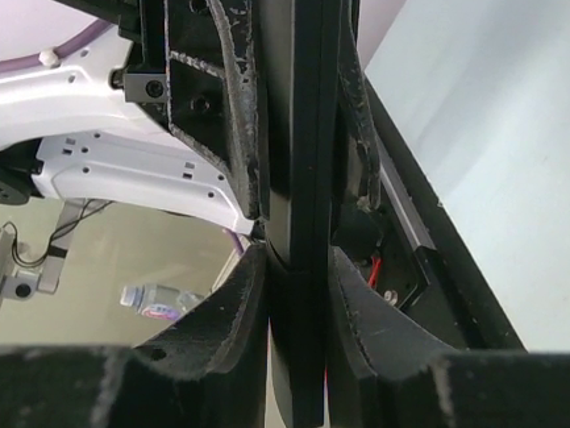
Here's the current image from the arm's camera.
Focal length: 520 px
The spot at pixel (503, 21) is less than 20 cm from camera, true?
No.
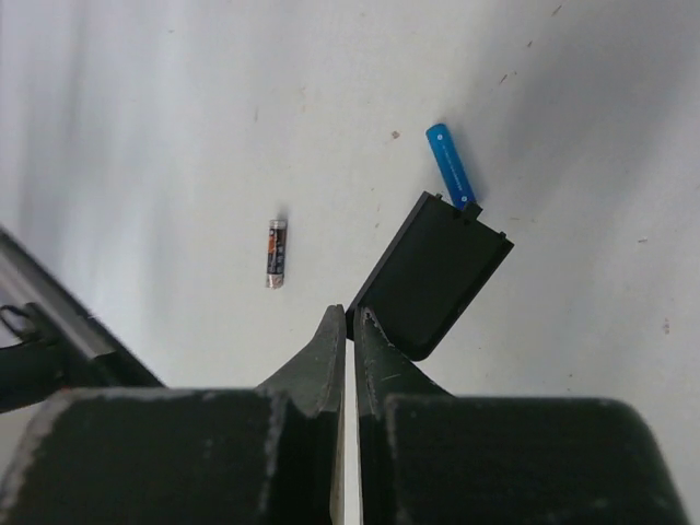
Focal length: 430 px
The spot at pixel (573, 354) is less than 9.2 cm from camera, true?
No.
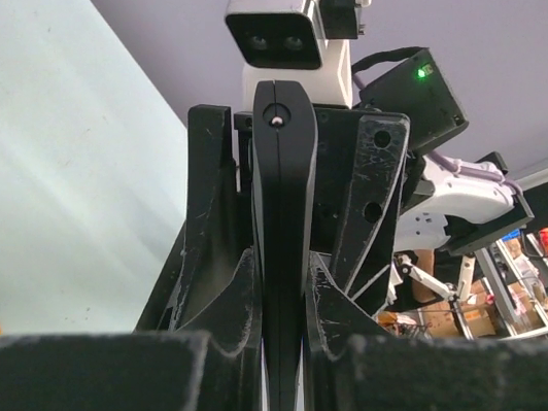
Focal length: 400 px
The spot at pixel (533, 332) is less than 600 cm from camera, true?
Yes.
